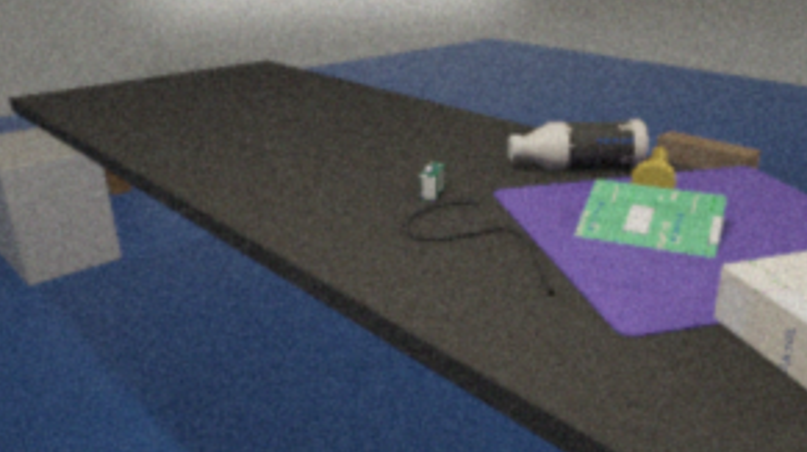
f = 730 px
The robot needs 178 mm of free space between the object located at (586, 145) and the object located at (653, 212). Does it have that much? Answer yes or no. no
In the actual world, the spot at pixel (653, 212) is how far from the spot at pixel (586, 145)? 178 mm
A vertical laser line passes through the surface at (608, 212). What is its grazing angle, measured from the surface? 71 degrees
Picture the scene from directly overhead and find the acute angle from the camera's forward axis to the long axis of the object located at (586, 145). 89 degrees
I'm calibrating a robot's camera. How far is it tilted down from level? 23 degrees
